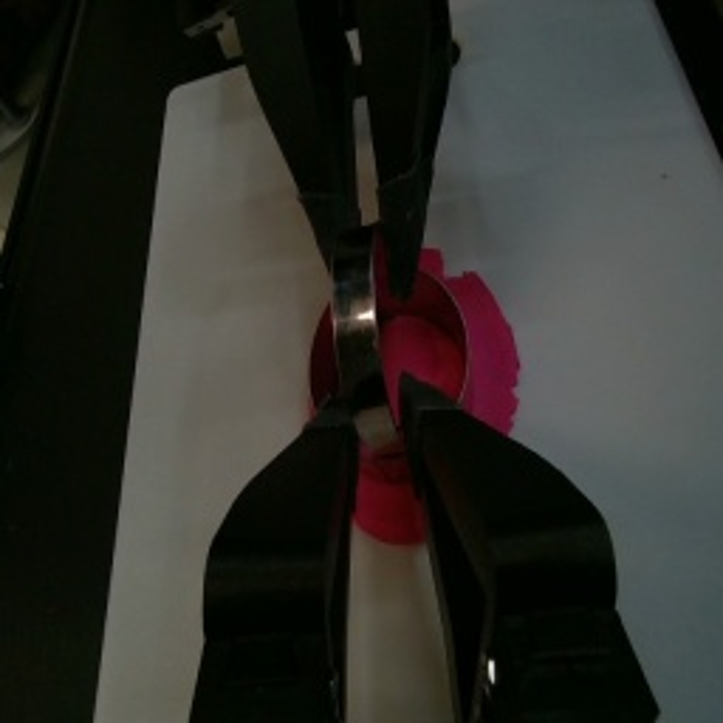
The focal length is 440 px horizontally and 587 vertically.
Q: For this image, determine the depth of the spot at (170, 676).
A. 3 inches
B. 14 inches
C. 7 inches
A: C
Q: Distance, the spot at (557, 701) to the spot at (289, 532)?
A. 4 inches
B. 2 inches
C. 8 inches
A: B
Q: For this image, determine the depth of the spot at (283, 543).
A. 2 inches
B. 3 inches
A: B
